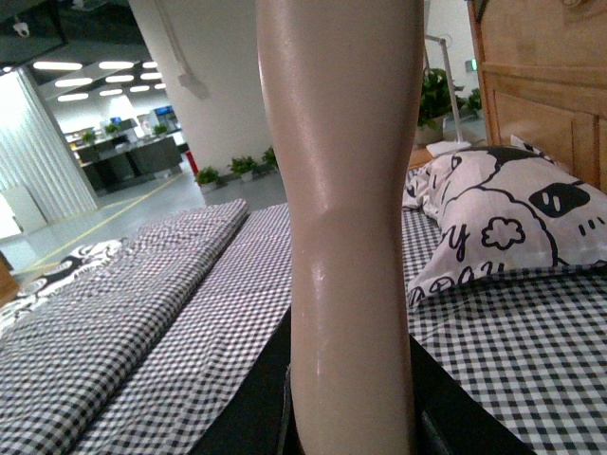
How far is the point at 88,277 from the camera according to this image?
4.301 feet

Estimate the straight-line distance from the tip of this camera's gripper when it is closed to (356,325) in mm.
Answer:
33

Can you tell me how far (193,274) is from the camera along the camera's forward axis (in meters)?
1.176

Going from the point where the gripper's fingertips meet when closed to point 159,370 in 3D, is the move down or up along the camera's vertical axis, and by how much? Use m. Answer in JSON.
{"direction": "down", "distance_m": 0.288}

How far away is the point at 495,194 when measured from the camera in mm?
711

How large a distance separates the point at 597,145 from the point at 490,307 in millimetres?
391

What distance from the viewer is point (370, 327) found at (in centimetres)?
6.8

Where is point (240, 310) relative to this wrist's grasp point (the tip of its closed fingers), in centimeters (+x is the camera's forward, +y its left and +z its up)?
(87.9, 17.2, -18.1)

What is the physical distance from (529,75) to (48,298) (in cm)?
176.2

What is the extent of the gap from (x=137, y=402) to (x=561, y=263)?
2.788 feet

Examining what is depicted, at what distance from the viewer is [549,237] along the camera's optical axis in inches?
25.74

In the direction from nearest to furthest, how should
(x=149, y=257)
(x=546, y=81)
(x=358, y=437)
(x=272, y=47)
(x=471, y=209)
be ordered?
(x=358, y=437), (x=272, y=47), (x=471, y=209), (x=546, y=81), (x=149, y=257)

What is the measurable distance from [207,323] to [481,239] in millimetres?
676

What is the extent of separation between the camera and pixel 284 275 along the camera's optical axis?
3.584 ft

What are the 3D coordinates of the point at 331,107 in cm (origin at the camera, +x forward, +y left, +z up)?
(7.9, -0.6, 2.6)

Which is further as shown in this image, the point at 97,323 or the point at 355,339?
the point at 97,323

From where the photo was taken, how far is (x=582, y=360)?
1.748ft

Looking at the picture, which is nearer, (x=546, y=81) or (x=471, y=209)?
(x=471, y=209)

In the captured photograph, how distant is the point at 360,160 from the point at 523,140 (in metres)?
1.200

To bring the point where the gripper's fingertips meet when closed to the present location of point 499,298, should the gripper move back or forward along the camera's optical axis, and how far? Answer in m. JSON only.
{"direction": "forward", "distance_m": 0.605}

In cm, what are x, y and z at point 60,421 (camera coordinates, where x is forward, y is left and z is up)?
(68.9, 44.9, -34.9)

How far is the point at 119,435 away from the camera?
689mm

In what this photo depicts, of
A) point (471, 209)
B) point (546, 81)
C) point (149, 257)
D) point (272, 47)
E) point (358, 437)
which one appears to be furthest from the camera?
point (149, 257)

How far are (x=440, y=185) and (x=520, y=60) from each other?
1.369ft

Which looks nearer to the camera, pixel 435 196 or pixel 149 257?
pixel 435 196

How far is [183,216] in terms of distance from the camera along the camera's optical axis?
1.750m

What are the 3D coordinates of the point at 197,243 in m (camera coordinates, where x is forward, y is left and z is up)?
(1.363, 0.382, -0.040)
